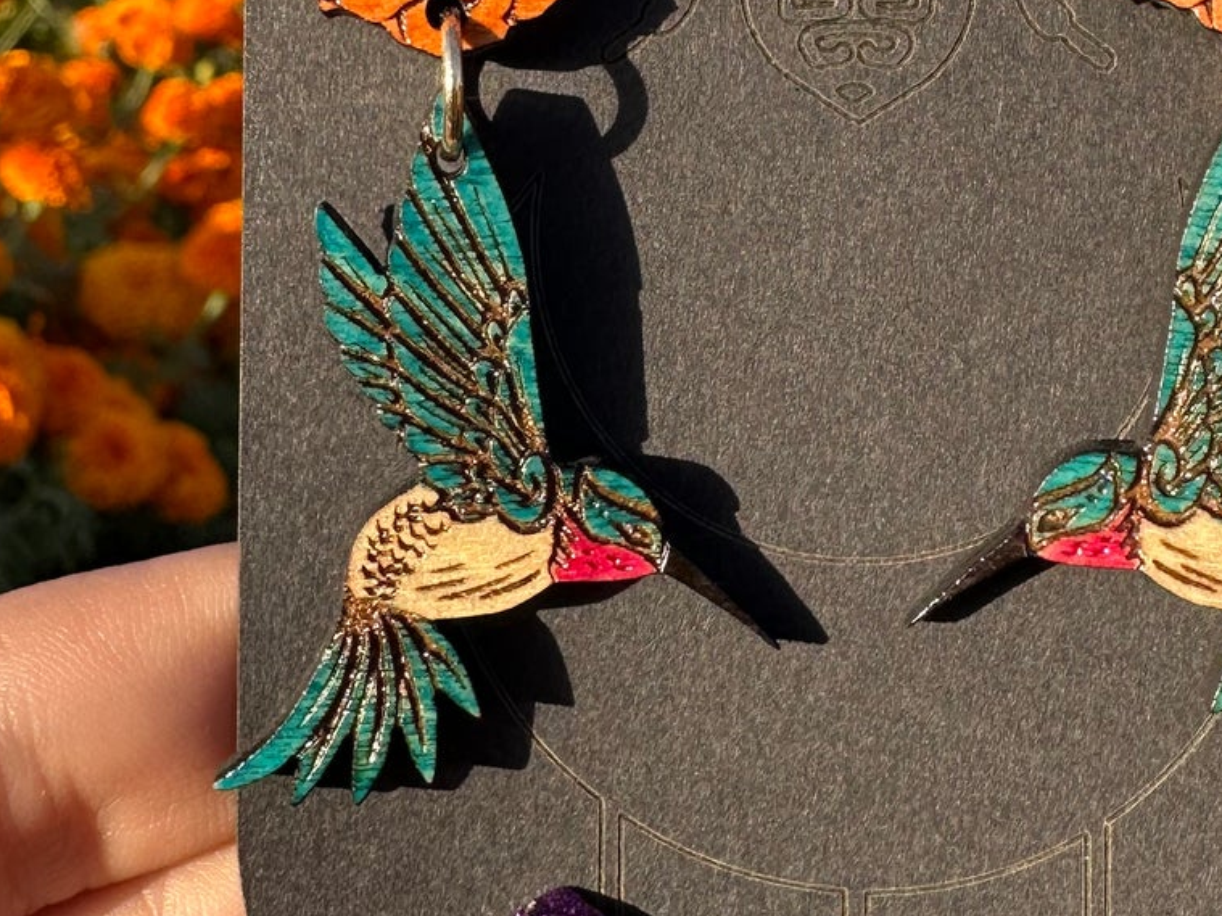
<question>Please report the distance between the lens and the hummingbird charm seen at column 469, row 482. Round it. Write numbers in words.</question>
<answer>twelve centimetres</answer>
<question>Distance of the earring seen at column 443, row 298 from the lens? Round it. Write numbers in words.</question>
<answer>twelve centimetres</answer>
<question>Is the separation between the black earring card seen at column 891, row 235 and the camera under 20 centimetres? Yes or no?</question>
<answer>yes</answer>
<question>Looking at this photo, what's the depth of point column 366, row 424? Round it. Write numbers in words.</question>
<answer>thirteen centimetres</answer>
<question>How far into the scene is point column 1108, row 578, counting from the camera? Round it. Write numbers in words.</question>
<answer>thirteen centimetres</answer>
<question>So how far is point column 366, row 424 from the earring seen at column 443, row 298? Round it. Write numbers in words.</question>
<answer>one centimetre</answer>
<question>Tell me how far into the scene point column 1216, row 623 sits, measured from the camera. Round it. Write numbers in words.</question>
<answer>thirteen centimetres</answer>
